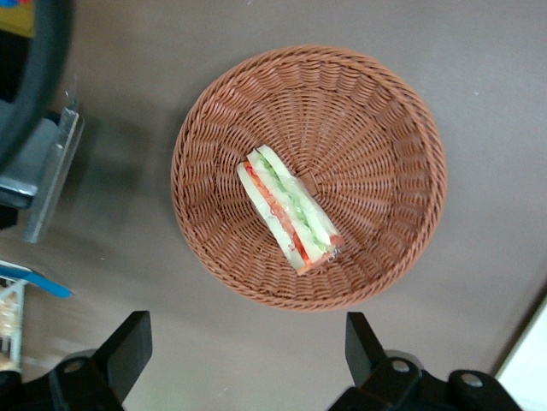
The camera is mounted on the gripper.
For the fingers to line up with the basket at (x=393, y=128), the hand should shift one hundred forty millimetres right.
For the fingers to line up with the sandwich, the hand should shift twenty-five millimetres right.
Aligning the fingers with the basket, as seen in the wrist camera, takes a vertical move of one hundred six millimetres up.
